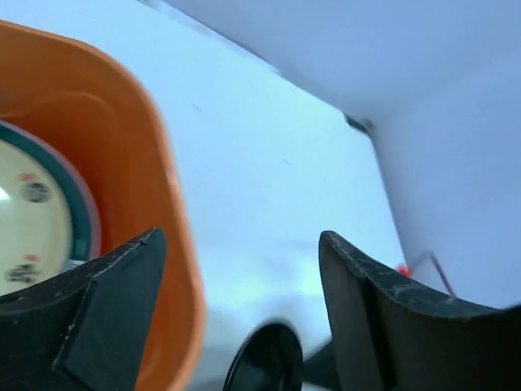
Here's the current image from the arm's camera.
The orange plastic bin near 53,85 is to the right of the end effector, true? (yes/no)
no
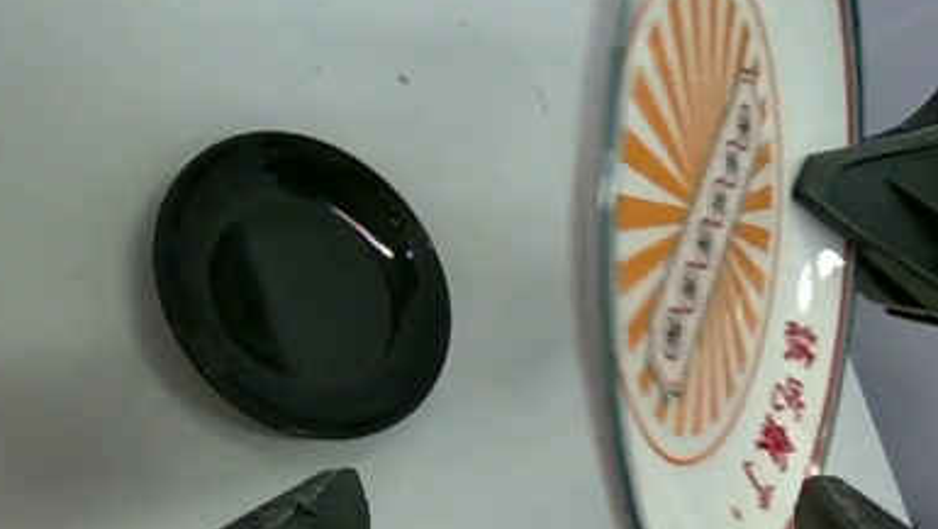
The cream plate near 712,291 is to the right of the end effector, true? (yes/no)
yes
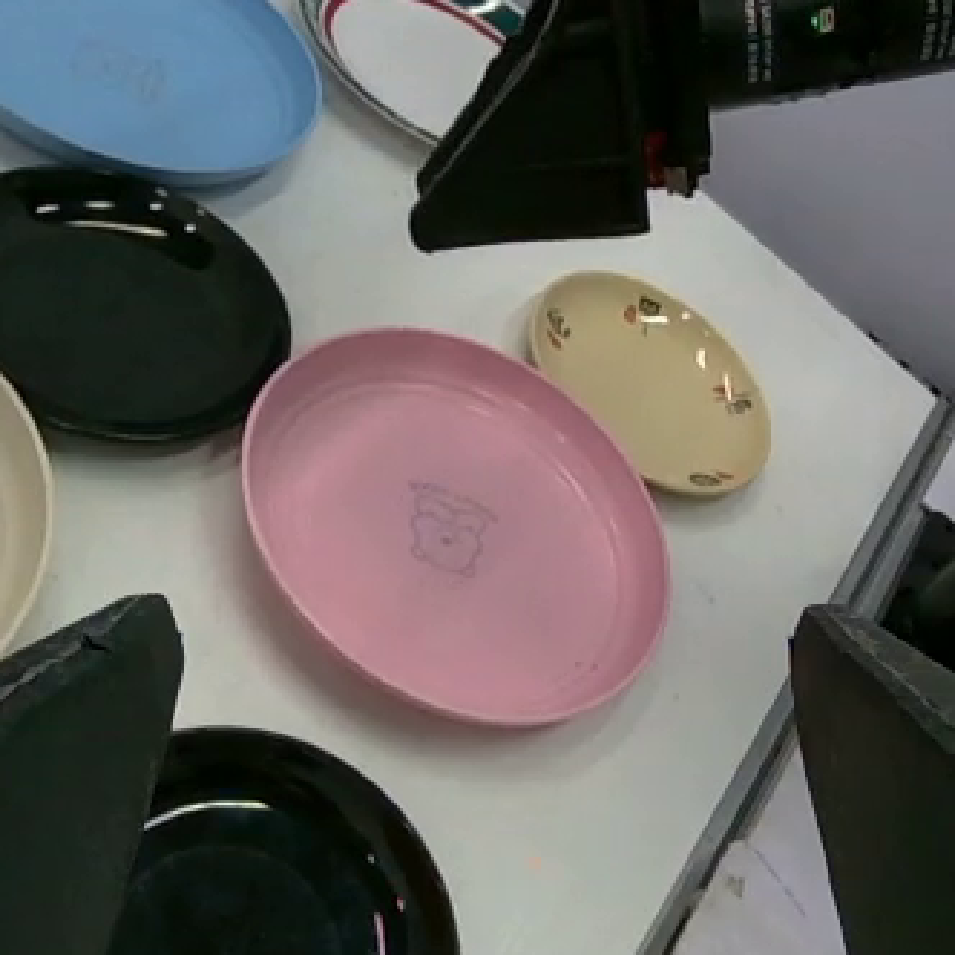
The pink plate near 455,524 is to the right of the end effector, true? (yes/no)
no
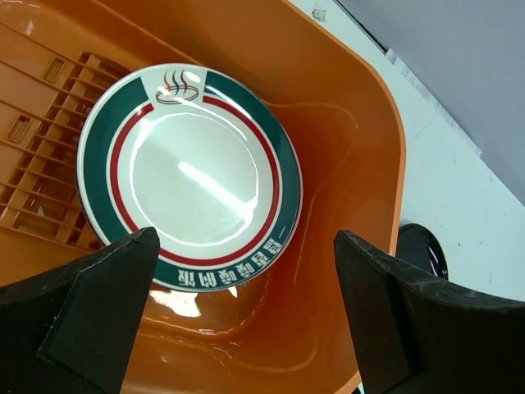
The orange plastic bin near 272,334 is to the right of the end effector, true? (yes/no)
yes
